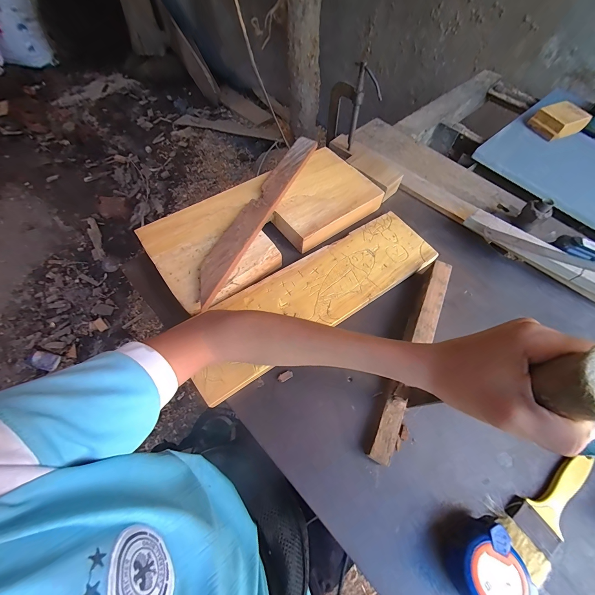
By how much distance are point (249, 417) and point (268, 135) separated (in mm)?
1567

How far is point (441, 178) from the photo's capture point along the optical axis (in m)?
0.560

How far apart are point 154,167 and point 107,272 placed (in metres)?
0.613

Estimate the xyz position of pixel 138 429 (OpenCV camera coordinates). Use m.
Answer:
(-0.128, 0.107, 0.224)

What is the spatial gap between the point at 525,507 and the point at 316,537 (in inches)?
10.70

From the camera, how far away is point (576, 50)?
0.857 metres

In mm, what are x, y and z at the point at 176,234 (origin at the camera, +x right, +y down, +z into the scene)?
(-180, -94, 413)

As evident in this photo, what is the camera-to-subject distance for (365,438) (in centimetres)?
33.0

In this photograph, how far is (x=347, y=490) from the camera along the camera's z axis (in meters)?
0.307

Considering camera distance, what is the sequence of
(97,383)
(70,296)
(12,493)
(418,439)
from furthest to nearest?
(70,296) > (418,439) > (97,383) > (12,493)

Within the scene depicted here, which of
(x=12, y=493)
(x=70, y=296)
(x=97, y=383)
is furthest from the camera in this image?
(x=70, y=296)

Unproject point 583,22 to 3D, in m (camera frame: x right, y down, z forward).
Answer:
(0.840, -0.807, 0.817)

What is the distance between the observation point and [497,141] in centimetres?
61.5

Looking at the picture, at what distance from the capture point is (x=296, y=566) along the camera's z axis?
0.330 m

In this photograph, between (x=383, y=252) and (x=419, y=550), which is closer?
(x=419, y=550)

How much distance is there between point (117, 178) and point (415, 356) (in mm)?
1772

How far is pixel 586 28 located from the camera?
82.0 centimetres

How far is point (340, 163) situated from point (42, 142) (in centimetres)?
209.0

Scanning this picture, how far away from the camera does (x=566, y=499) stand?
302 mm

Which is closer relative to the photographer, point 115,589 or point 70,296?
point 115,589

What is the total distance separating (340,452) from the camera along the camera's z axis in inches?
12.77

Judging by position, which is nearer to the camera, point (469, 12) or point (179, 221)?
point (179, 221)

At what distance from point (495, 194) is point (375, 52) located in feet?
3.379
